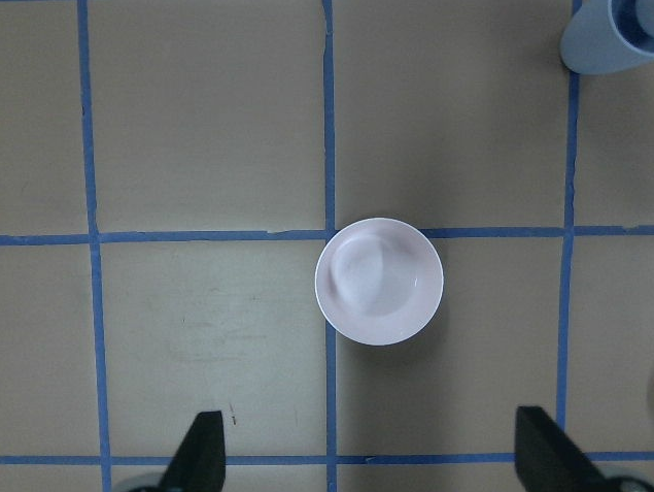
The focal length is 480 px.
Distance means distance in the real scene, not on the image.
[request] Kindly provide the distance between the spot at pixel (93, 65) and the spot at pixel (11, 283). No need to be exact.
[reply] The real-world distance between the spot at pixel (93, 65) and the spot at pixel (11, 283) is approximately 237 millimeters.
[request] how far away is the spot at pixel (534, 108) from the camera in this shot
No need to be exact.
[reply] From the viewpoint of this photo, the spot at pixel (534, 108) is 472 millimeters away.
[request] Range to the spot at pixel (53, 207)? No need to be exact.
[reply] The distance from the camera to the spot at pixel (53, 207) is 485 millimeters.
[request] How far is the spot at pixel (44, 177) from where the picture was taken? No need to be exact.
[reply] Looking through the camera, the spot at pixel (44, 177) is about 483 millimeters away.
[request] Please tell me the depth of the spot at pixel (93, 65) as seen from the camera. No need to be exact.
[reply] The z-distance from the camera to the spot at pixel (93, 65) is 472 millimeters.
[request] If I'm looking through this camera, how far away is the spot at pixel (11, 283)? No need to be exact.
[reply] From the look of it, the spot at pixel (11, 283) is 493 millimeters from the camera.
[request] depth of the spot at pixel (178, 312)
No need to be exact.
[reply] The camera sees the spot at pixel (178, 312) at a depth of 493 millimeters.
